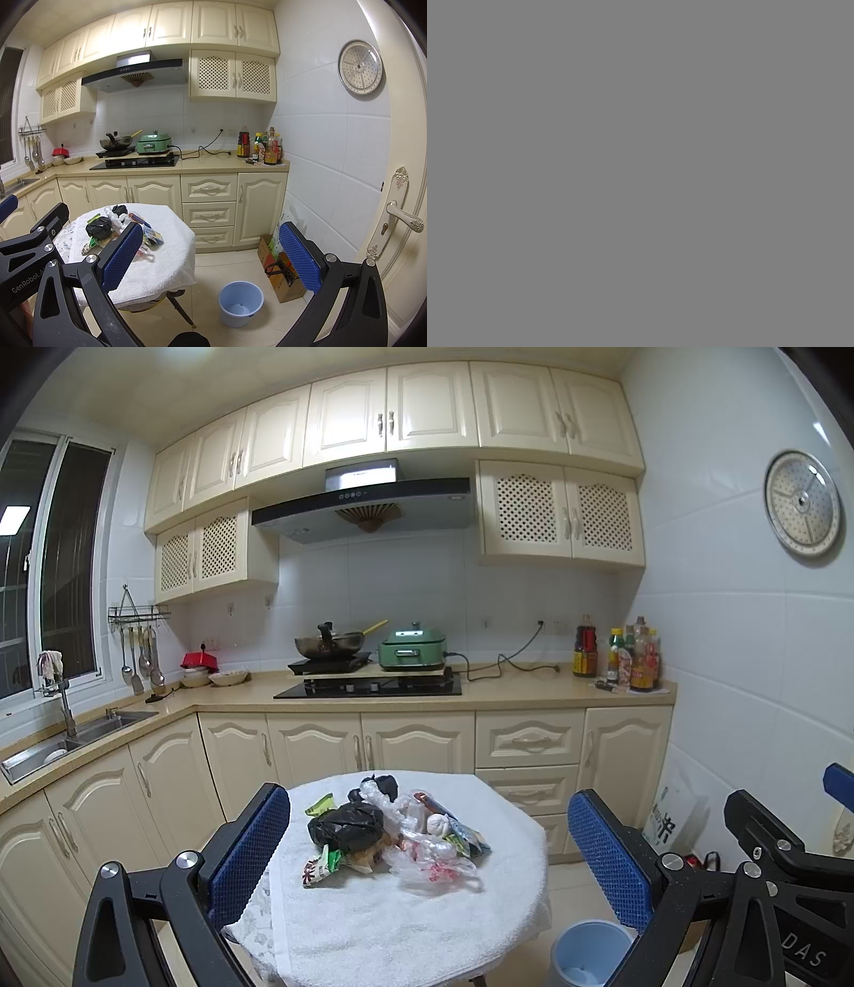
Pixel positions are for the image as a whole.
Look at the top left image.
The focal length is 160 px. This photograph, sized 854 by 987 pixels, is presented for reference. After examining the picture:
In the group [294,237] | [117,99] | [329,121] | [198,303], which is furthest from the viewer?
[117,99]

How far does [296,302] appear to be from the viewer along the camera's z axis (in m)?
0.75

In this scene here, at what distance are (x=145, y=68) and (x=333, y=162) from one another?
1.32 meters

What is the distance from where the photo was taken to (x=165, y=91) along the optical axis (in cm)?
140.6

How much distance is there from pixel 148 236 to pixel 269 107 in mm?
1420

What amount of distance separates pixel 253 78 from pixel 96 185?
1508mm

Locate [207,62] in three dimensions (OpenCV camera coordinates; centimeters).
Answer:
(-1.3, -88.2, 107.8)

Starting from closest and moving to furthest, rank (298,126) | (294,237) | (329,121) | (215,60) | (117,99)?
(294,237) → (329,121) → (298,126) → (215,60) → (117,99)

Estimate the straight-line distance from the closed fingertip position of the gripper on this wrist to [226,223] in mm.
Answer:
1162

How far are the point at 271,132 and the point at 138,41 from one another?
1.30m

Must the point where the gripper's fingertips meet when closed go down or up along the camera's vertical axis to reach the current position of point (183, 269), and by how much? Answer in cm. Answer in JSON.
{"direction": "down", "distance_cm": 23.1}

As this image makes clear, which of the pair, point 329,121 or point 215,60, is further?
point 215,60

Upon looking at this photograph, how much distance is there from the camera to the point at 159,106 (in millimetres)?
1443

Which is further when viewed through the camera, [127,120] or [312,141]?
[127,120]

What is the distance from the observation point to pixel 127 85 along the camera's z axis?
1224 millimetres

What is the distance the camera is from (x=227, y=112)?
151.7cm

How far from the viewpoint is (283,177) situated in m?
1.15

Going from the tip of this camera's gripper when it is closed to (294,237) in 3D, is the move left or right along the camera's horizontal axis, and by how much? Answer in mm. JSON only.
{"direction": "right", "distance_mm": 55}

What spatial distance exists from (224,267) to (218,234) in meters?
0.28

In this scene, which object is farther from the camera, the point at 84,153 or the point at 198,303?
the point at 84,153

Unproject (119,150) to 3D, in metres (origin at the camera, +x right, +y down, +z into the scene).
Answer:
(-0.704, -0.187, 1.142)

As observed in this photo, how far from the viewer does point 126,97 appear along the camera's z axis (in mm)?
1371

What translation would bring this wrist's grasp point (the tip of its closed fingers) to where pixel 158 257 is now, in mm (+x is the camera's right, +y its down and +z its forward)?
(-151, 208, 294)

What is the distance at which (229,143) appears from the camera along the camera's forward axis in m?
1.60

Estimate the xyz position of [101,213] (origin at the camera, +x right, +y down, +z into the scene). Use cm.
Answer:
(-50.5, 18.0, 63.1)

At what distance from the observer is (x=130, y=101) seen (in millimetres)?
1389

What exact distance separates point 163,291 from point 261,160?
111.5 cm
